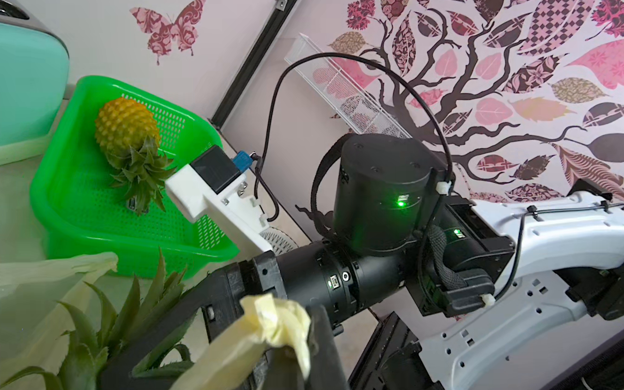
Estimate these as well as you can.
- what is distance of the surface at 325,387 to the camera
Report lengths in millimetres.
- Approx. 71 millimetres
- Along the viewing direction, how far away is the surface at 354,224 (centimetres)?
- Approx. 21.7 centimetres
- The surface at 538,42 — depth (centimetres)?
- Approx. 61.2 centimetres
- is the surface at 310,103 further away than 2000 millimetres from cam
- Nope
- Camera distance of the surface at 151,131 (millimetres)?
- Approx. 533 millimetres
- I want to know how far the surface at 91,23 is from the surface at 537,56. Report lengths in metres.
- Approx. 0.895 metres
